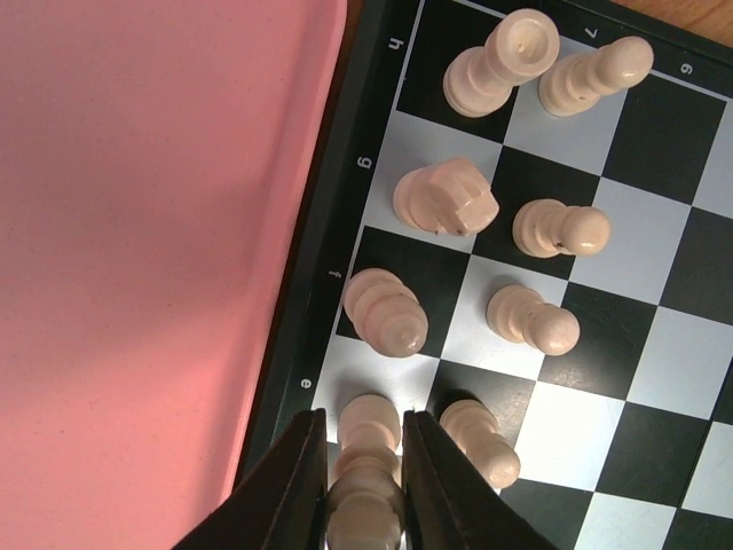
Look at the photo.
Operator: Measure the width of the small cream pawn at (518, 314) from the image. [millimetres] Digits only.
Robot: 11
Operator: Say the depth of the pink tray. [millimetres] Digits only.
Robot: 125
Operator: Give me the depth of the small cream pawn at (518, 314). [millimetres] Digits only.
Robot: 118
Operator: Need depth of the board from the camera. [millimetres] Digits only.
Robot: 141
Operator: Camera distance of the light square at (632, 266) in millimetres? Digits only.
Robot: 134
